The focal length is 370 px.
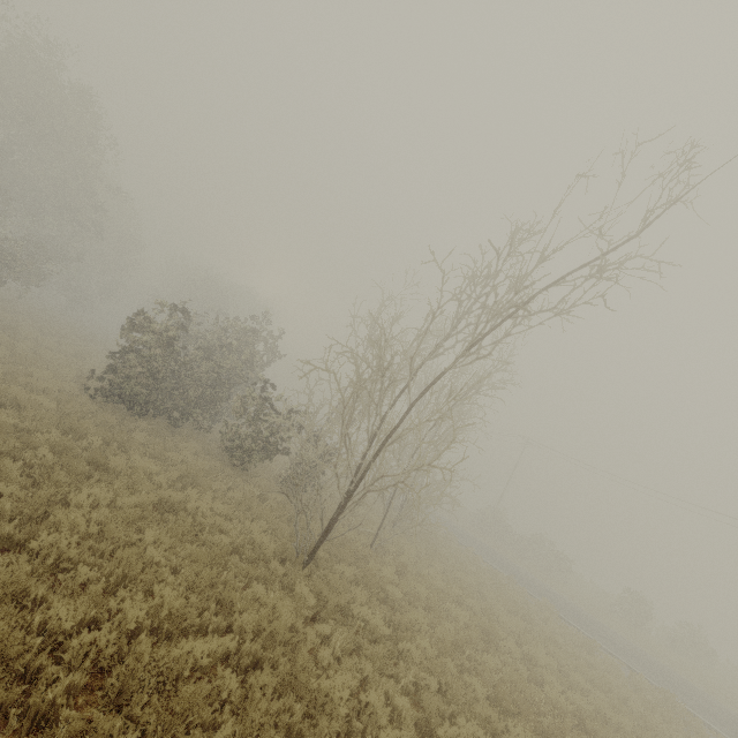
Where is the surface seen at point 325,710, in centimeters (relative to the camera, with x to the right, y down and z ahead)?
(-62, 490, 529)

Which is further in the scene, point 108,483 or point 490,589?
point 490,589

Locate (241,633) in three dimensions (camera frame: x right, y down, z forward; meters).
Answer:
(-2.08, 4.32, 6.03)

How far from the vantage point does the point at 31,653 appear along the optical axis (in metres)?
4.07

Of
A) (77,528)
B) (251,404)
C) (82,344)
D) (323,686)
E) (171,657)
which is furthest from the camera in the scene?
(82,344)

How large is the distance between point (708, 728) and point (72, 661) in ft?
71.1

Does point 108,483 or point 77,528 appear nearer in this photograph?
point 77,528

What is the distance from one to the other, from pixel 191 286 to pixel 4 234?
60.9 feet

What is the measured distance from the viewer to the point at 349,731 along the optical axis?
18.1 ft

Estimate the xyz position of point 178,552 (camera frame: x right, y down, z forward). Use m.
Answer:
(-3.83, 3.69, 7.41)

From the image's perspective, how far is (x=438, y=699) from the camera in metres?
6.88

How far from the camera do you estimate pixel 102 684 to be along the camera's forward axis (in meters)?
4.41

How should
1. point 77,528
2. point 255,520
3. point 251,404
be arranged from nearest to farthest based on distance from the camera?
point 77,528 → point 255,520 → point 251,404

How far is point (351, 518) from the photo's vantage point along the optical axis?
17.0 metres

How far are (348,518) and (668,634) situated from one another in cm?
3218

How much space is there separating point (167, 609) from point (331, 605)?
12.0 ft

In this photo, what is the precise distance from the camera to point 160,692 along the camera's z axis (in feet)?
14.0

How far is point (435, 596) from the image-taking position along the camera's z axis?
1155 centimetres

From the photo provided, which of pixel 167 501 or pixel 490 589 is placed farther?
pixel 490 589
